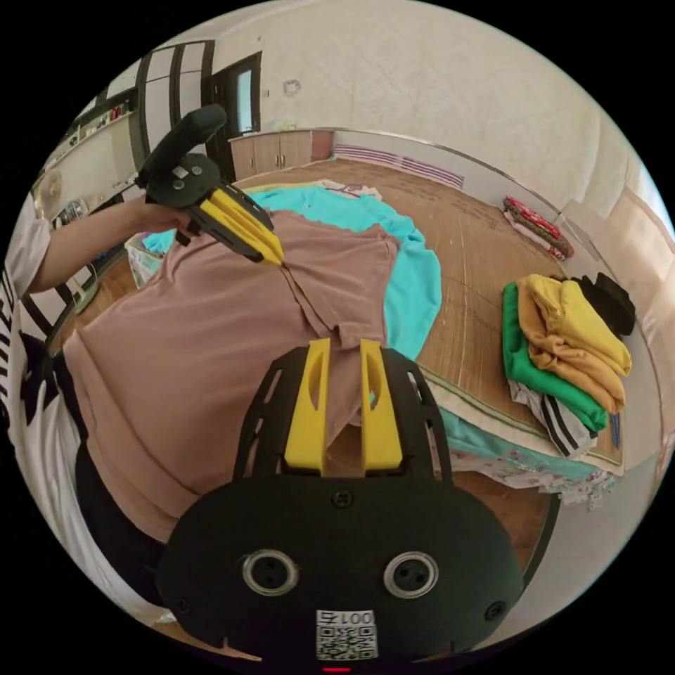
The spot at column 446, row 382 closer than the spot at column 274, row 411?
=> no
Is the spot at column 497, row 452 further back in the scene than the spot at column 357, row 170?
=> no
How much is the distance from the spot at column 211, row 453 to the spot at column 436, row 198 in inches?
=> Close to 53.7 in.
